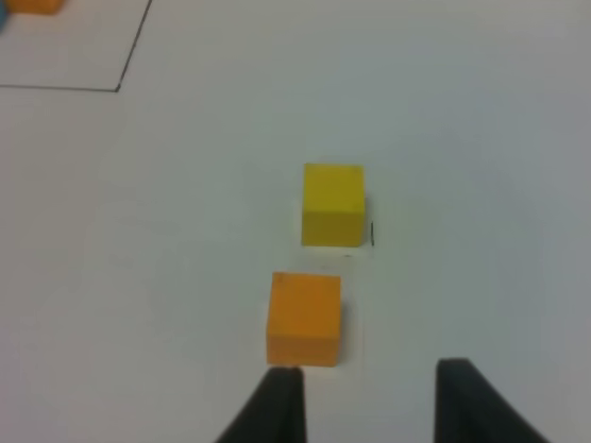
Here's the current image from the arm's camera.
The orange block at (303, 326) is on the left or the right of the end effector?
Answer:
Left.
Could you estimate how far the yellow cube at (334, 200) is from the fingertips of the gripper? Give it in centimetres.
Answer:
30cm.
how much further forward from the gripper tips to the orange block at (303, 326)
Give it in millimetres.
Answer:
213mm.
